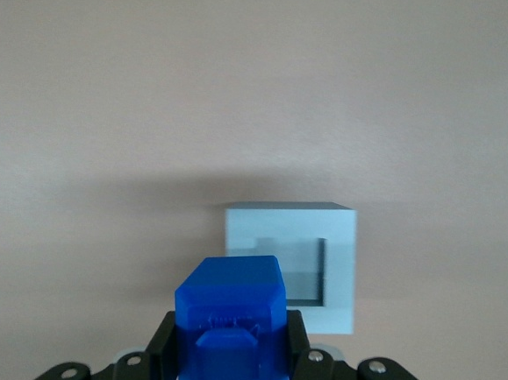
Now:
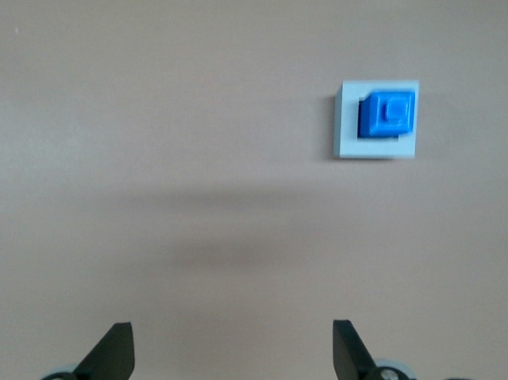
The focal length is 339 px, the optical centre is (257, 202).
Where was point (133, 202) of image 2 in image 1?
out of view
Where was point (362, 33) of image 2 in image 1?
[271, 108]
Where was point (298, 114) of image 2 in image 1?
[179, 230]
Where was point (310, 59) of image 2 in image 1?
[193, 146]
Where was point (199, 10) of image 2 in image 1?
[18, 70]
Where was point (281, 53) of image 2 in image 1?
[148, 138]
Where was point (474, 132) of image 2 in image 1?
[443, 255]
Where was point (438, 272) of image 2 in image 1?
out of view
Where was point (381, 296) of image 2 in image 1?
out of view
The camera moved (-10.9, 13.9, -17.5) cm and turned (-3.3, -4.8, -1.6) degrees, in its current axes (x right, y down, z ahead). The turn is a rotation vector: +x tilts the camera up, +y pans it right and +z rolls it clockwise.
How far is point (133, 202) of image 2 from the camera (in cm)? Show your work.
Match in image 1: out of view, so can't triangulate
Depth by eye: about 54.6 cm
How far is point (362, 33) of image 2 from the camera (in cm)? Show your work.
Match in image 1: (271, 108)
Lens distortion: small
With the camera's turn undone = (271, 108) rotated by (3.3, 4.8, 1.6) degrees = (303, 87)
Parallax in x = 303 - 362 = -59 px
Pixels from centre = 303 - 257 = 46 px
Depth = (focal length * move right - pixels from centre * move ahead) / parallax = (339 * (-10.9) - 46 * (-17.5)) / (-59) = (-3695.1 - (-805)) / (-59) = -2890.1 / (-59) = 49.0 cm
